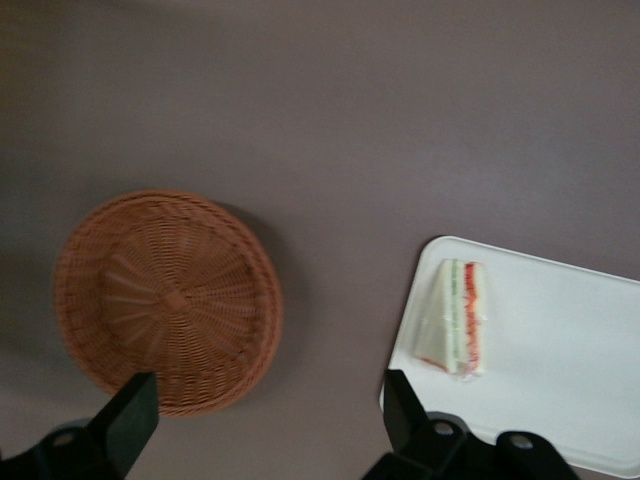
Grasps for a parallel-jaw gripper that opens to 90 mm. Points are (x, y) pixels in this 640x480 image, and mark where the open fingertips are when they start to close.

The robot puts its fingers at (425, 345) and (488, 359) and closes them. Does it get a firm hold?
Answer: Yes

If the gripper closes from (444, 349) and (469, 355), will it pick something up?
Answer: No

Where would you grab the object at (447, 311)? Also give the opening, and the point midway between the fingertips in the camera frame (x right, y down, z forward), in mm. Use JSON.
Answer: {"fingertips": [[428, 345], [491, 330]], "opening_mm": 78, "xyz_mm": [171, 116, 484]}

